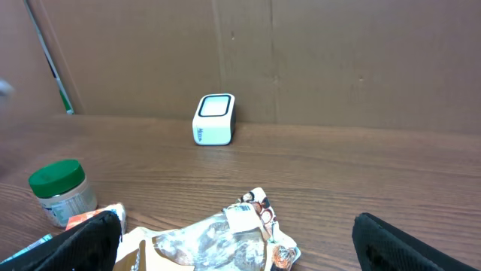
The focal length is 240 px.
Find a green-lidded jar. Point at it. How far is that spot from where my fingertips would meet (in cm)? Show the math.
Where the fingertips would meet: at (237, 224), depth ≈ 9.5 cm
Green-lidded jar: at (62, 190), depth ≈ 34.4 cm
Forward = object depth - fingertip depth = 34.4 - 9.5 = 24.9 cm
Right of the fingertips ≈ -25.0 cm
Down from the fingertips ≈ 4.5 cm
Straight-line distance = √(forward² + right² + down²) = √(24.9² + (-25.0)² + 4.5²) = 35.6 cm
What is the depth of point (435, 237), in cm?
28.9
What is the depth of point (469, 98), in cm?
46.9
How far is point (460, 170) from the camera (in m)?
0.395
